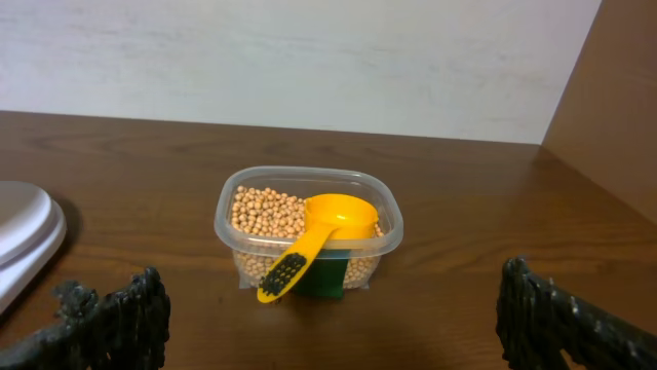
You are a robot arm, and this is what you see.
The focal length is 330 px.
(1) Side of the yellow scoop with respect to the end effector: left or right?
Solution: Right
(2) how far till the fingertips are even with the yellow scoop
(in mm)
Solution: Roughly 192 millimeters
